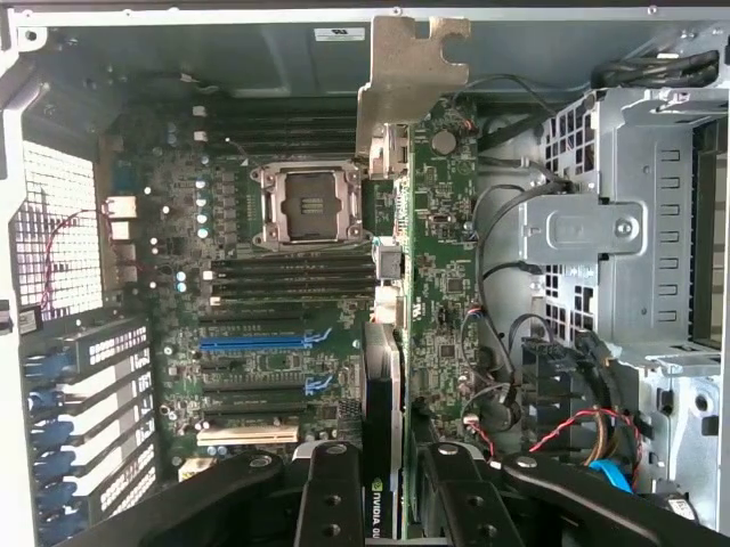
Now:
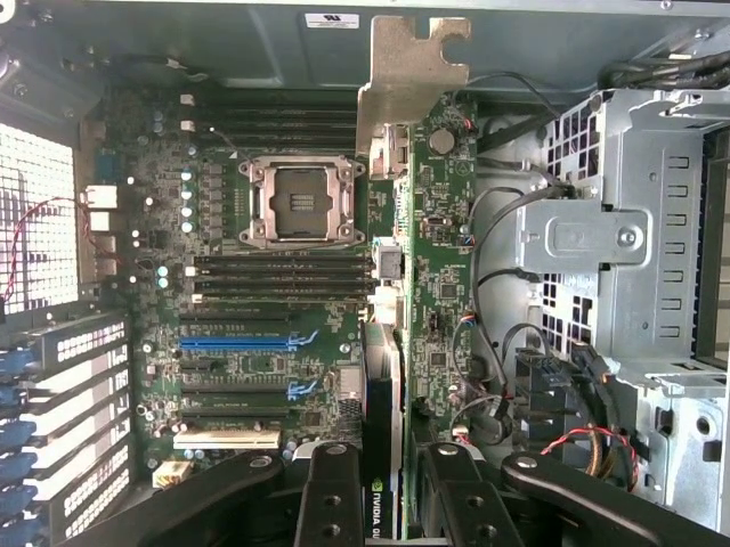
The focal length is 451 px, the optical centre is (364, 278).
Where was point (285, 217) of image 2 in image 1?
[296, 220]
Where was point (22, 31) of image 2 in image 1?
[50, 55]
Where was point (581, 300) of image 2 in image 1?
[582, 289]
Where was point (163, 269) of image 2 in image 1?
[181, 274]
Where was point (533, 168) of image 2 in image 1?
[531, 164]
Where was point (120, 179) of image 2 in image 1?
[137, 189]
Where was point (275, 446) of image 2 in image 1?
[294, 439]
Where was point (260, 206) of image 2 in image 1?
[272, 211]
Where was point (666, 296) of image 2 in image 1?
[663, 283]
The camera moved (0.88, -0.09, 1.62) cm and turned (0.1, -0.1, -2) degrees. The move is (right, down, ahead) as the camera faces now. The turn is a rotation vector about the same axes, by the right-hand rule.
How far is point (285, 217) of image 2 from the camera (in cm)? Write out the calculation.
In image 1: (296, 220)
Lens distortion: small
With the camera's turn undone = (296, 220) rotated by (-0.1, 0.1, 2) degrees = (299, 218)
Parallax in x = 299 - 285 = 14 px
Pixels from centre = 299 - 364 = -65 px
Depth = (focal length · move right - pixels from centre · move ahead) / parallax = (451 · 0.88 - (-65) · 1.62) / 14 = (396.88 - (-105.3)) / 14 = 502.18 / 14 = 35.9 cm
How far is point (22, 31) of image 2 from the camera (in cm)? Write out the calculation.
In image 1: (50, 55)
Lens distortion: small
With the camera's turn undone = (50, 55) rotated by (-0.1, 0.1, 2) degrees = (59, 45)
Parallax in x = 59 - 22 = 37 px
Pixels from centre = 59 - 364 = -305 px
Depth = (focal length · move right - pixels from centre · move ahead) / parallax = (451 · 0.88 - (-305) · 1.62) / 37 = (396.88 - (-494.1)) / 37 = 890.98 / 37 = 24.1 cm
